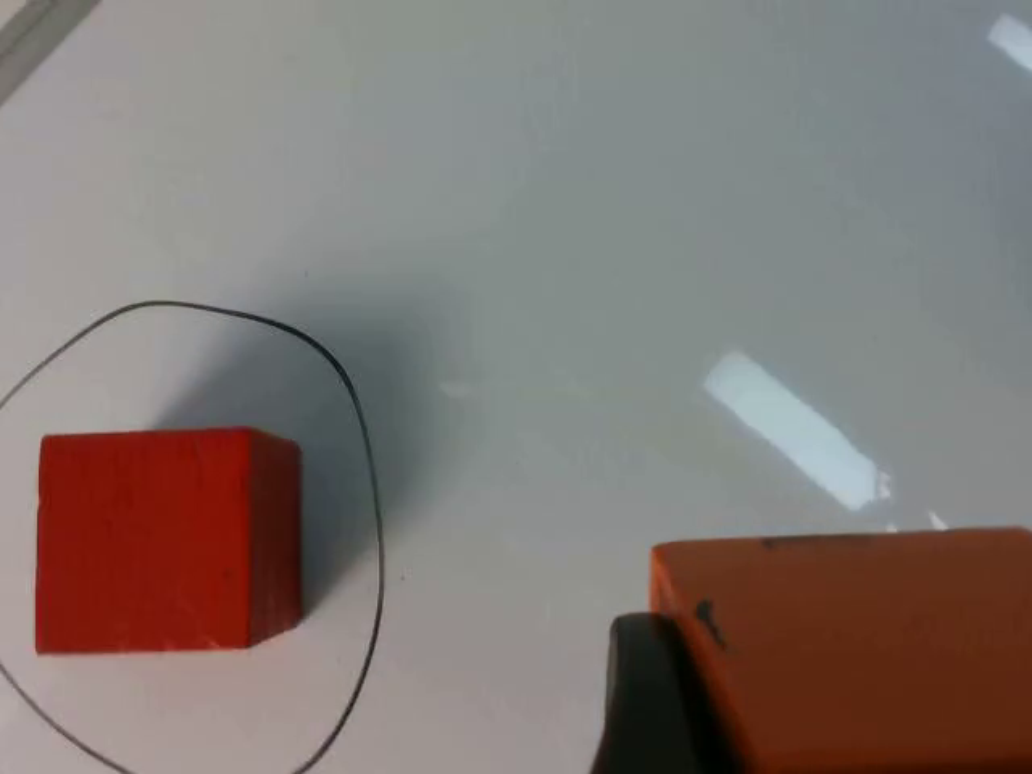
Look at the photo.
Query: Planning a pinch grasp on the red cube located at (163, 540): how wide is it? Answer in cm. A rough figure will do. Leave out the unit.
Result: 5
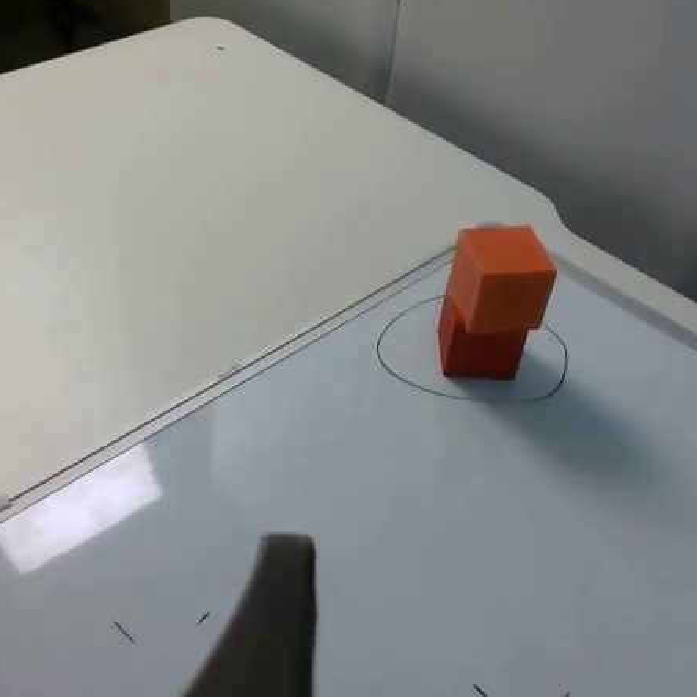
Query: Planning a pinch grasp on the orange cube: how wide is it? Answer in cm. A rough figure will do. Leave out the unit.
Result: 7
